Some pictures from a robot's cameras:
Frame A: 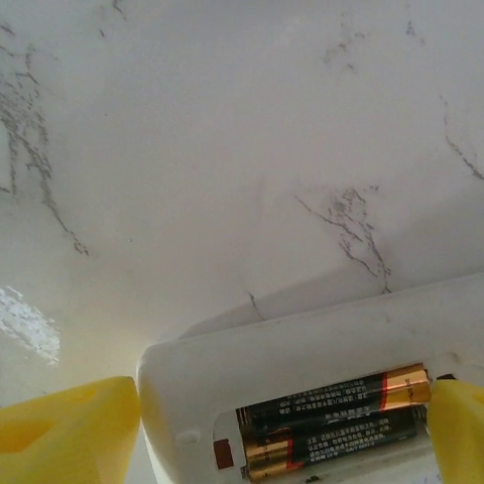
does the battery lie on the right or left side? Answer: Right.
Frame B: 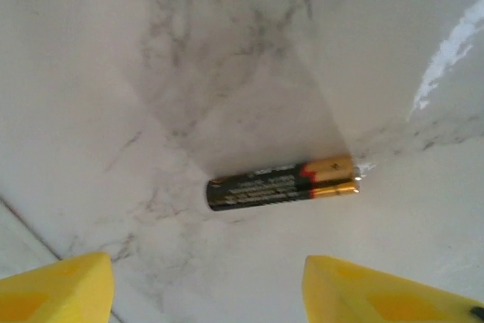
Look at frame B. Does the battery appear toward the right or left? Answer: Right.
